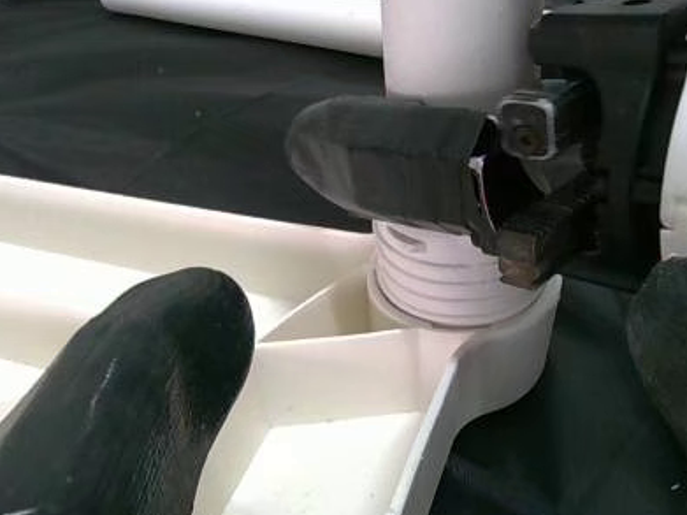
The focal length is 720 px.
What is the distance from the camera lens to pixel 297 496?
0.16 metres

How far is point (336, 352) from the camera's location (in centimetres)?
17.3

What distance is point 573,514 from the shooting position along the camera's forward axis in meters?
0.17

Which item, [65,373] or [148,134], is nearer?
[65,373]

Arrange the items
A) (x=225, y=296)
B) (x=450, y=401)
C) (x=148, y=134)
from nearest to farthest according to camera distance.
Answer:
(x=225, y=296), (x=450, y=401), (x=148, y=134)

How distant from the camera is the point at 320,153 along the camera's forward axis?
6.03 inches

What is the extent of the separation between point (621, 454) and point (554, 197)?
90mm

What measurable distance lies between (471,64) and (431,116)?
18 mm

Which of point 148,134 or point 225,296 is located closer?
point 225,296

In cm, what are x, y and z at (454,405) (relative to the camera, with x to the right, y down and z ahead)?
(2.7, 3.5, 16.9)

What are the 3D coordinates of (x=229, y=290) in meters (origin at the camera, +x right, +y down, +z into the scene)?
(-0.015, 0.004, 0.097)

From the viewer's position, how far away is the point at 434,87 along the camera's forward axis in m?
0.15

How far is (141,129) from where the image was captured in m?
0.34

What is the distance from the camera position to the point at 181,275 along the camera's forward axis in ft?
0.31

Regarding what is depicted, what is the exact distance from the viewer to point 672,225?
0.12 m

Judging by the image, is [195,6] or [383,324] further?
[195,6]

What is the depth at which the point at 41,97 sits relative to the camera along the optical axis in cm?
37.3

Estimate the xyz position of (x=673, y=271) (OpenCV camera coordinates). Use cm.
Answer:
(4.2, 0.2, 8.9)

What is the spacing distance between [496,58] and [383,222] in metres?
0.04

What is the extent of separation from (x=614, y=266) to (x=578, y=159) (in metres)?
0.02

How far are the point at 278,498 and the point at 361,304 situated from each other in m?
0.06

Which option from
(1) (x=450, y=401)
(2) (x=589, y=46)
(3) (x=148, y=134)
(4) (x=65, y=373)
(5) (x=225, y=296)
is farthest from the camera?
(3) (x=148, y=134)

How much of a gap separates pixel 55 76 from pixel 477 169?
0.33m
